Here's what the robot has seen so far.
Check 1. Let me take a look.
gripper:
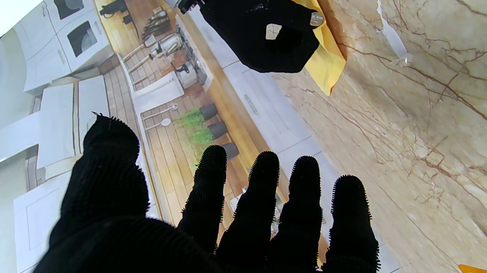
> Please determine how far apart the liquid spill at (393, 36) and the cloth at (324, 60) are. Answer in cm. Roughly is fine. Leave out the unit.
12
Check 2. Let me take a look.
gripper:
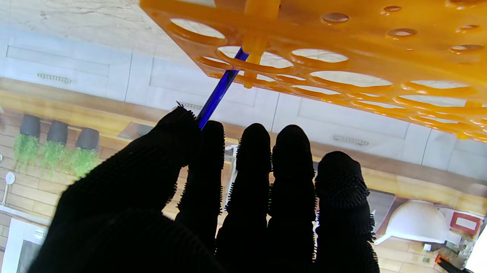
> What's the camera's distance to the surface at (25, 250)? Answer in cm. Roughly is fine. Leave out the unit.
50
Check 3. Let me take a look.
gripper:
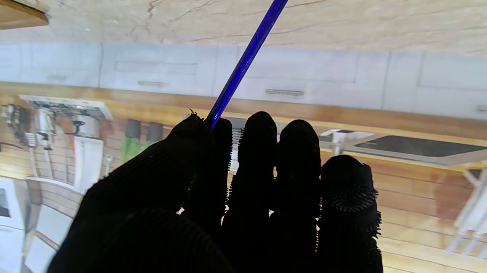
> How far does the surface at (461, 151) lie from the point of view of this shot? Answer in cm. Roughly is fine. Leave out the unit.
34
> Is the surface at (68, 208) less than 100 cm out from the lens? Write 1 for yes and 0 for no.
1
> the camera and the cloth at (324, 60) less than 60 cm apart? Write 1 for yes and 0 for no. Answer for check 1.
1
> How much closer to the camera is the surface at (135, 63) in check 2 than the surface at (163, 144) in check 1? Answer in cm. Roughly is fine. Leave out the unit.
15
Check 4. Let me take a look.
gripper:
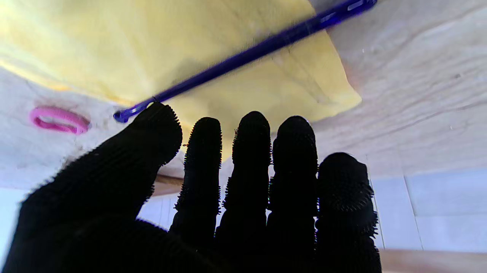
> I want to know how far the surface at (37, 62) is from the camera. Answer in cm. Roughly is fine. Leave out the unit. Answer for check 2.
49
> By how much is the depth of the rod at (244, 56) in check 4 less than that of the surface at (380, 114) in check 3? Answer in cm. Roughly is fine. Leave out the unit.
28
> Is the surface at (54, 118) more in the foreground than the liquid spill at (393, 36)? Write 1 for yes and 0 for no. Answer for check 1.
0
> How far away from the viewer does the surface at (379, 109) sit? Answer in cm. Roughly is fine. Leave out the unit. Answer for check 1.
25
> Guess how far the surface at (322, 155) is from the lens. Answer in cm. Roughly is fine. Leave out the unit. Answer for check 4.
25
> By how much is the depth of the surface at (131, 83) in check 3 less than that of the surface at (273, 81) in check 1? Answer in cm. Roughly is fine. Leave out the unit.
9
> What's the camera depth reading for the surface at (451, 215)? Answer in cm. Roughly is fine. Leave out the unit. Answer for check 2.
43
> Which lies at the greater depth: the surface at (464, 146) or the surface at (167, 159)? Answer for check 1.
surface at (167, 159)
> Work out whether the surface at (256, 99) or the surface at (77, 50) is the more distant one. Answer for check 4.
surface at (256, 99)
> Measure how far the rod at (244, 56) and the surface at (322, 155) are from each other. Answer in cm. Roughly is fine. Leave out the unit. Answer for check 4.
19
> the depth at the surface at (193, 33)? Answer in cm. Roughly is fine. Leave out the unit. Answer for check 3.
41
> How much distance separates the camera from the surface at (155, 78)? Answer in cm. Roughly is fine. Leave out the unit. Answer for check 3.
54
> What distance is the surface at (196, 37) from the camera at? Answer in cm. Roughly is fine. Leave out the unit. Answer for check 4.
9
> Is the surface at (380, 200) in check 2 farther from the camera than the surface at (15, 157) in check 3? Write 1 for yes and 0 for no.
0
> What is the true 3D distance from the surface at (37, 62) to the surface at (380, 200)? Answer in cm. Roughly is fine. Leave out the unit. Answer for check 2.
86
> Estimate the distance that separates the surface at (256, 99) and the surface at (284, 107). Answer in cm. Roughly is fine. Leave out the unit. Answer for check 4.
2
